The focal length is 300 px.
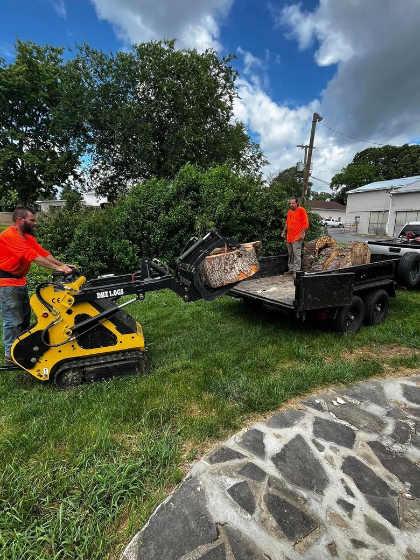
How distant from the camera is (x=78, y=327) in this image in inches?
129

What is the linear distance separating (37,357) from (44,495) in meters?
1.57

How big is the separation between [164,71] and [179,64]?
89 centimetres

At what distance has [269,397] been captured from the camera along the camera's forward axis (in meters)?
3.12

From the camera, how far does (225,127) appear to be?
17984 mm

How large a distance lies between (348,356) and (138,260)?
636 centimetres

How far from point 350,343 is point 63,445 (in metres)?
3.80

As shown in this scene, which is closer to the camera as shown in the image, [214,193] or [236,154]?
[214,193]

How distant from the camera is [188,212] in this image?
880cm

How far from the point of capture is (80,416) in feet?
9.46

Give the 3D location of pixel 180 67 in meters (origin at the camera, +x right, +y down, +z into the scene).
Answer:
(-1.54, -11.12, 15.58)

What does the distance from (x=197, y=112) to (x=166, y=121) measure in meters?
1.76

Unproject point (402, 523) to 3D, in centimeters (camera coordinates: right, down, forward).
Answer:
(122, 154, 189)

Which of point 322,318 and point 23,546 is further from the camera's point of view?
point 322,318

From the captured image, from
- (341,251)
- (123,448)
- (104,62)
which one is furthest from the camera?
(104,62)

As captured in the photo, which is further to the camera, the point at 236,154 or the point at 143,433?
the point at 236,154

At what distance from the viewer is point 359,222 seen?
3406cm

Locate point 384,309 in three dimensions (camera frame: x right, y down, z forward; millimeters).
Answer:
(3147, 540, 5375)

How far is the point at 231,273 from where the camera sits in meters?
3.69

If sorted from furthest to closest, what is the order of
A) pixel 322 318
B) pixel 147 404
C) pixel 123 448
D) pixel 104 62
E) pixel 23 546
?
pixel 104 62 → pixel 322 318 → pixel 147 404 → pixel 123 448 → pixel 23 546

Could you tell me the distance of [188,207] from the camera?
8.87 m

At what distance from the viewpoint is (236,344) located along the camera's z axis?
14.7ft

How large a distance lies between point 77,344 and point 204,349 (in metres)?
1.74
